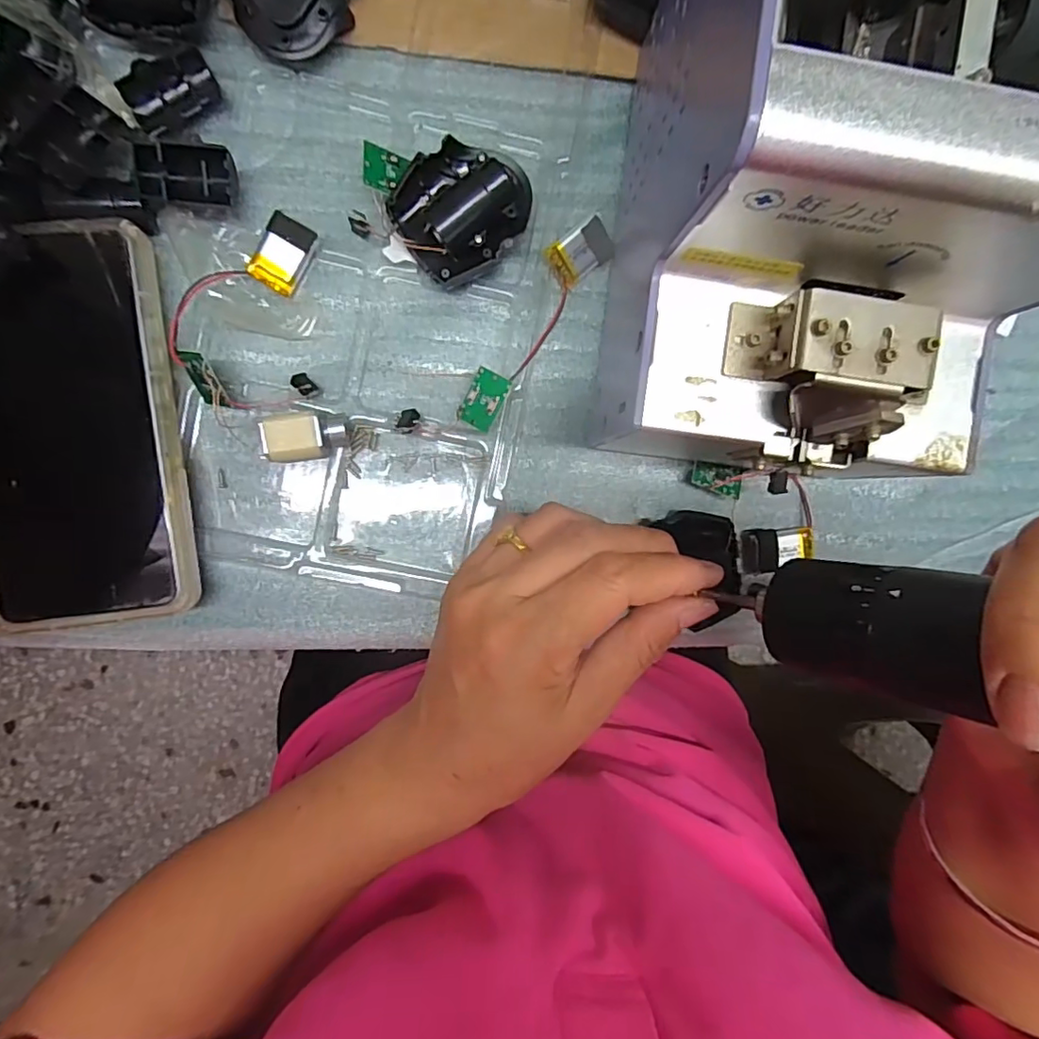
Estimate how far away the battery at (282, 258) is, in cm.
24.9
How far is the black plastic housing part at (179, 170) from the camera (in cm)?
23.8
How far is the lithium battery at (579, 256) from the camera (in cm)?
26.0
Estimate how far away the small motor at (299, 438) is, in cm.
25.1
